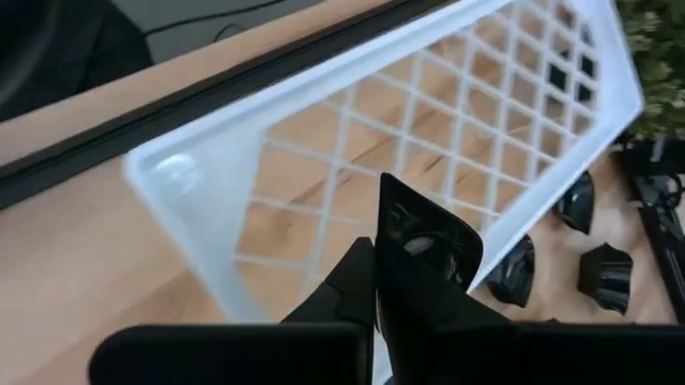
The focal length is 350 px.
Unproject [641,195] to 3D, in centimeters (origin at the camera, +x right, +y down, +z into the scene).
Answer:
(49.5, -0.1, 57.2)

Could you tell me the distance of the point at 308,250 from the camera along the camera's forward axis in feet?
1.056

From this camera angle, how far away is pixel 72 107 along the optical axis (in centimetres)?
23.1

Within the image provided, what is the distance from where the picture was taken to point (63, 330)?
0.230m

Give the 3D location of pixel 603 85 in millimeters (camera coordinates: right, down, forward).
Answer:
(215, -92, 285)

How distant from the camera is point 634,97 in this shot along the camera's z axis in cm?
28.6

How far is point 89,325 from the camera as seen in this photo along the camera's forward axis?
0.236 meters

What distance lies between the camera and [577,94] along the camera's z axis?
27.0 cm

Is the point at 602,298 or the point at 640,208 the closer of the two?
the point at 602,298

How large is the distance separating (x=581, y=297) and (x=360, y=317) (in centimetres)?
58.0

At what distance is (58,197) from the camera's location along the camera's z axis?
23.1cm

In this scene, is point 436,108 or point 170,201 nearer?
point 170,201

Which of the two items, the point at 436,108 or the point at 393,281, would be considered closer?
the point at 393,281

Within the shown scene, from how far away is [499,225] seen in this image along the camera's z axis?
0.705ft

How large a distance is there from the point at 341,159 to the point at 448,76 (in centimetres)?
14.3

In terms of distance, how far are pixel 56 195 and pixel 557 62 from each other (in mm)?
368

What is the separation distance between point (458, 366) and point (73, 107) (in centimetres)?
28.3

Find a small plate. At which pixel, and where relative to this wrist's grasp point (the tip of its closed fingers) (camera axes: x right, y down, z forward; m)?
(429, 245), offset (0.019, -0.002, 0.008)
